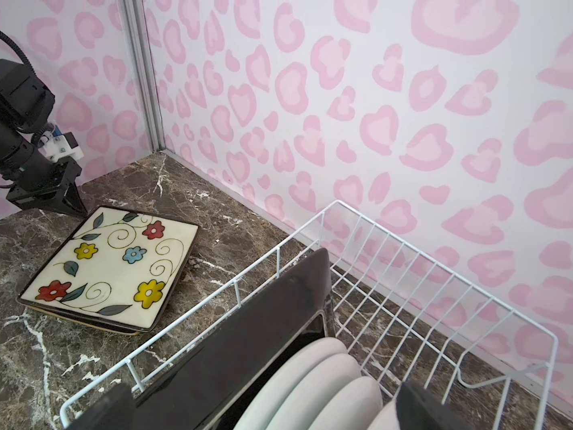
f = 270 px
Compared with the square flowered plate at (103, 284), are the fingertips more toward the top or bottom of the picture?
bottom
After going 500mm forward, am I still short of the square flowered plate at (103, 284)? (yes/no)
no
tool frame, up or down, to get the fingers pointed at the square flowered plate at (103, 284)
down
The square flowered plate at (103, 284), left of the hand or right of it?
left
